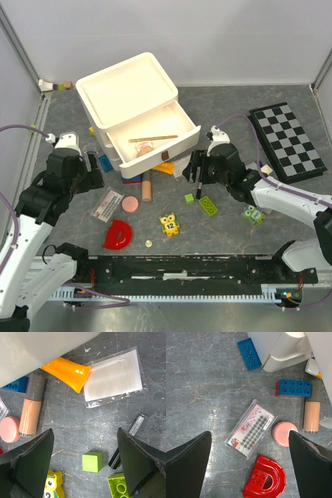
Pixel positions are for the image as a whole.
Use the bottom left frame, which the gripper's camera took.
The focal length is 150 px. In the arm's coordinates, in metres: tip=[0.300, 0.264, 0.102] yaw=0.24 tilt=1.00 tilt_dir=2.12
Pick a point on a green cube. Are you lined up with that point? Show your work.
Green cube: at (92, 462)
Going straight down, the gripper lands at: (111, 428)
Error right in the image ≈ -0.022 m
Error up in the image ≈ -0.048 m
Image right, in the arm's axes = (cos(yaw), sin(yaw)) = (cos(0.24), sin(0.24)) = (0.971, 0.238)
Image up, in the arm's axes = (-sin(yaw), cos(yaw)) = (-0.238, 0.971)
Move = error right · image right + error up · image up = -0.022 · (0.971, 0.238) + (-0.048) · (-0.238, 0.971) = (-0.010, -0.052) m
Target = tip + move = (0.300, 0.264) + (-0.010, -0.052) = (0.290, 0.212) m
Length of the move = √((-0.010)² + (-0.052)²) = 0.053 m
Lined up (within 0.02 m)? 0.053 ≥ 0.02, so no
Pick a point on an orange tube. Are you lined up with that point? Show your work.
Orange tube: at (67, 371)
Going straight down, the gripper lands at: (111, 428)
Error right in the image ≈ -0.068 m
Error up in the image ≈ 0.095 m
Image right, in the arm's axes = (cos(yaw), sin(yaw)) = (cos(0.24), sin(0.24)) = (0.971, 0.238)
Image up, in the arm's axes = (-sin(yaw), cos(yaw)) = (-0.238, 0.971)
Move = error right · image right + error up · image up = -0.068 · (0.971, 0.238) + 0.095 · (-0.238, 0.971) = (-0.089, 0.076) m
Target = tip + move = (0.300, 0.264) + (-0.089, 0.076) = (0.211, 0.340) m
Length of the move = √((-0.089)² + 0.076²) = 0.117 m
Lined up (within 0.02 m)? 0.117 ≥ 0.02, so no
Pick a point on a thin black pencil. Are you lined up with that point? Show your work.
Thin black pencil: at (115, 460)
Going straight down, the gripper lands at: (111, 428)
Error right in the image ≈ 0.009 m
Error up in the image ≈ -0.046 m
Image right, in the arm's axes = (cos(yaw), sin(yaw)) = (cos(0.24), sin(0.24)) = (0.971, 0.238)
Image up, in the arm's axes = (-sin(yaw), cos(yaw)) = (-0.238, 0.971)
Move = error right · image right + error up · image up = 0.009 · (0.971, 0.238) + (-0.046) · (-0.238, 0.971) = (0.020, -0.043) m
Target = tip + move = (0.300, 0.264) + (0.020, -0.043) = (0.320, 0.221) m
Length of the move = √(0.020² + (-0.043)²) = 0.047 m
Lined up (within 0.02 m)? 0.047 ≥ 0.02, so no
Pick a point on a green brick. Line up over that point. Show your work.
Green brick: at (117, 487)
Going straight down, the gripper lands at: (111, 428)
Error right in the image ≈ 0.014 m
Error up in the image ≈ -0.081 m
Image right, in the arm's axes = (cos(yaw), sin(yaw)) = (cos(0.24), sin(0.24)) = (0.971, 0.238)
Image up, in the arm's axes = (-sin(yaw), cos(yaw)) = (-0.238, 0.971)
Move = error right · image right + error up · image up = 0.014 · (0.971, 0.238) + (-0.081) · (-0.238, 0.971) = (0.033, -0.075) m
Target = tip + move = (0.300, 0.264) + (0.033, -0.075) = (0.333, 0.189) m
Length of the move = √(0.033² + (-0.075)²) = 0.082 m
Lined up before the move (within 0.02 m)? 0.082 ≥ 0.02, so no
